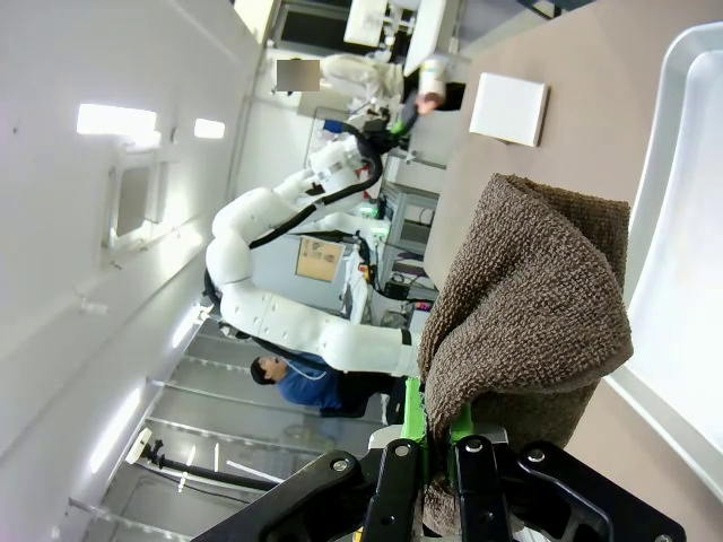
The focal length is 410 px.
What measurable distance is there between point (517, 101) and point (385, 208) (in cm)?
203.7

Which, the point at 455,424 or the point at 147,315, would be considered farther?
the point at 147,315

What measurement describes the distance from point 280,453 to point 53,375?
2.081m

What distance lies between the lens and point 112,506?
2.317 m

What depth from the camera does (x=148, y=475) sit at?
8.971ft

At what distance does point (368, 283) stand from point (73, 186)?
192.7cm

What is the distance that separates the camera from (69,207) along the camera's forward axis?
6.624 feet

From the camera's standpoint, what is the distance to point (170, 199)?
11.500ft

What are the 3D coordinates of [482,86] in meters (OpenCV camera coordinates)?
(0.205, -0.317, 0.591)

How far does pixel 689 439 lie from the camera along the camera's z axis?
8.76 inches

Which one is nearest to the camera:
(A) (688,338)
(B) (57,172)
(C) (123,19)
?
(A) (688,338)

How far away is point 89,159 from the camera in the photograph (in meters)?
2.130

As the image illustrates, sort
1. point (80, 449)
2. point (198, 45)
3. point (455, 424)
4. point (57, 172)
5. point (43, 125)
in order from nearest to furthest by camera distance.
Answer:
point (455, 424), point (43, 125), point (57, 172), point (80, 449), point (198, 45)

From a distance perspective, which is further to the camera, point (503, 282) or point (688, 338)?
point (688, 338)

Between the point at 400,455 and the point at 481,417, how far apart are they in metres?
0.042

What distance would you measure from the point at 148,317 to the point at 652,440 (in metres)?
3.819

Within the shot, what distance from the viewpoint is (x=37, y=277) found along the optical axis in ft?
5.930

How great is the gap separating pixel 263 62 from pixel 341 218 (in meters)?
4.012

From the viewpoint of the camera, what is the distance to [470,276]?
0.117m

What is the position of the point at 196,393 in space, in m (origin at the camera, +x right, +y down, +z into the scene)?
(-1.633, 1.127, 3.918)

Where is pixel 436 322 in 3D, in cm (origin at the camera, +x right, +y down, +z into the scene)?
(2.5, 1.2, 12.7)

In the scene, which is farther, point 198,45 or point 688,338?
point 198,45

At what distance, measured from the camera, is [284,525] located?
8.0cm
